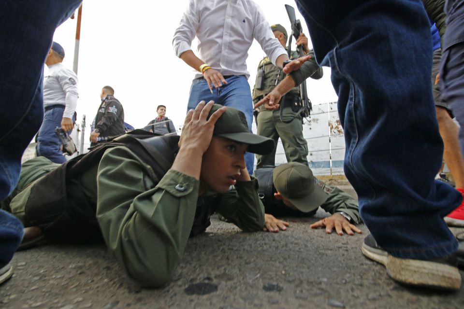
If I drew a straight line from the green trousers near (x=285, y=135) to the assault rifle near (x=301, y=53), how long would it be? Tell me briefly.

Best guess: 99 cm.

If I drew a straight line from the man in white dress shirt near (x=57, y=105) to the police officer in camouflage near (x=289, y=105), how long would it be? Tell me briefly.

Best guess: 252 cm.

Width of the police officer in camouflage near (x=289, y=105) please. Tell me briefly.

Close to 48 cm.

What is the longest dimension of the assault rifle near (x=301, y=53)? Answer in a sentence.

I make the assault rifle near (x=301, y=53) about 121 cm.

